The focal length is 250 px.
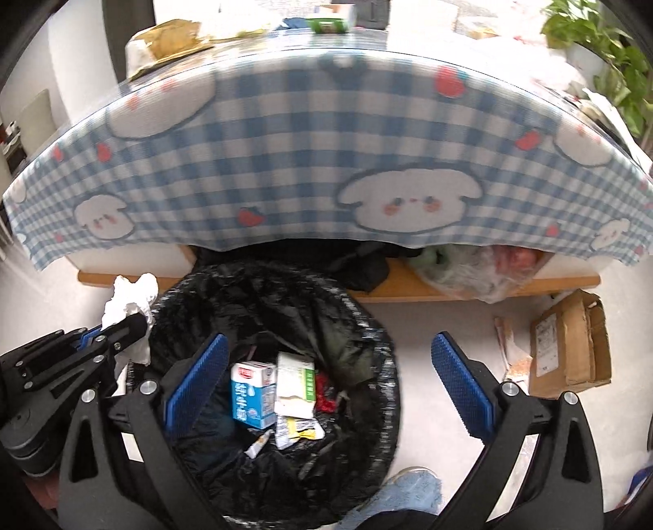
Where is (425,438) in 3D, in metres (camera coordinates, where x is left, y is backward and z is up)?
(-0.176, -0.374, -0.329)

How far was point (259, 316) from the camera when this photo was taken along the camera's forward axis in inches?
12.52

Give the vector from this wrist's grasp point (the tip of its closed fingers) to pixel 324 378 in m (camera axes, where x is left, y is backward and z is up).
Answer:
(0.015, -0.275, -0.160)

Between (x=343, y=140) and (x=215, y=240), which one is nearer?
(x=343, y=140)

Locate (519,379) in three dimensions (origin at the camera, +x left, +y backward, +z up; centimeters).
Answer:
(-41.4, -40.0, -25.3)

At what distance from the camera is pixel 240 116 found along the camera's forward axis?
0.432ft

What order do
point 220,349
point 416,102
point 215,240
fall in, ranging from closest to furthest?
point 220,349 → point 416,102 → point 215,240

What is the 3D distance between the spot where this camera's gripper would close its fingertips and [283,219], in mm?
122

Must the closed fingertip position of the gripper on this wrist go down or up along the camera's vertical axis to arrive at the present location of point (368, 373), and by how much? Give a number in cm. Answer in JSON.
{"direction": "down", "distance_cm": 6.7}

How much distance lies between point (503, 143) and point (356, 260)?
236mm

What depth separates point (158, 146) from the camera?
0.140 m

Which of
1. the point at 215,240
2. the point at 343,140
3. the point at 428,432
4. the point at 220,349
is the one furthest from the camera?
the point at 428,432

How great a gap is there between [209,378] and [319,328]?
0.718 ft

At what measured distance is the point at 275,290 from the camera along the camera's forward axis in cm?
28.2

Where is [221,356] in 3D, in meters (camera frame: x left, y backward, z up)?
(0.051, -0.102, -0.042)

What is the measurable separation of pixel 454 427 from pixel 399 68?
551 millimetres

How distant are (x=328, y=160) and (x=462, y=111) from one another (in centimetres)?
9.9

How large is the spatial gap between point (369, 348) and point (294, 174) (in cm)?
16.3

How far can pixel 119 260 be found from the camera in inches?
12.87

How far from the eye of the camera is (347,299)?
0.787ft

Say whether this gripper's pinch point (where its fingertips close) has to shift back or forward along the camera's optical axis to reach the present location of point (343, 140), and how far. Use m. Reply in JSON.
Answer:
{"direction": "forward", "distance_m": 0.021}

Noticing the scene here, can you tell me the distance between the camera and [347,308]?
236 mm

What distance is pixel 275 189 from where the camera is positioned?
0.608 ft

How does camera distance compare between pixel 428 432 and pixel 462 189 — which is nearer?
pixel 462 189

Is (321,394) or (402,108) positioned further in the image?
(321,394)

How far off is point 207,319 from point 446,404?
0.449m

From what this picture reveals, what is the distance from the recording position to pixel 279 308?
306mm
